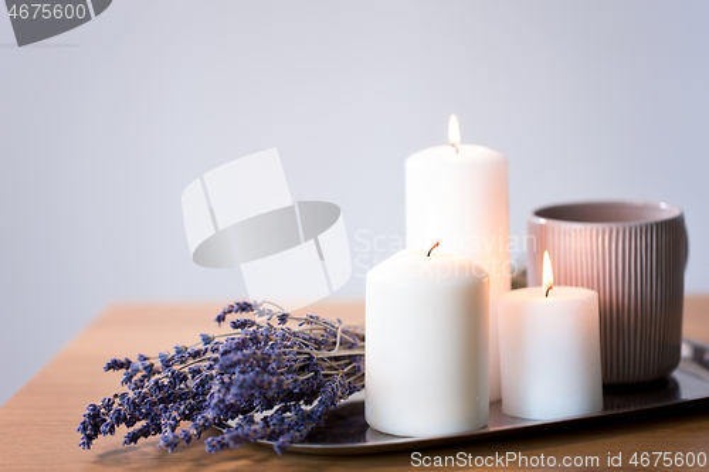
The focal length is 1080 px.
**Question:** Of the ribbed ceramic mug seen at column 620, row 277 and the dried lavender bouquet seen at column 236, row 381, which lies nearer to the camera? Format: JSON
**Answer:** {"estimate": "dried lavender bouquet"}

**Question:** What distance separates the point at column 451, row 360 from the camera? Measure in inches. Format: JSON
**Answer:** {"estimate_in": 23.6}

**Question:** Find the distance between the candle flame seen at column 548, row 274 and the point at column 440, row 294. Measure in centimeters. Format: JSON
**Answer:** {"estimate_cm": 8.7}

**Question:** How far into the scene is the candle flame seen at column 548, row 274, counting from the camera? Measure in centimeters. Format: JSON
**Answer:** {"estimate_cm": 64.5}

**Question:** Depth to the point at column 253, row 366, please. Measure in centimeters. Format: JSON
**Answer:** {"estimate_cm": 58.1}

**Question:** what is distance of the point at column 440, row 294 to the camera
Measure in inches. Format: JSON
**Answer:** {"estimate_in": 23.3}

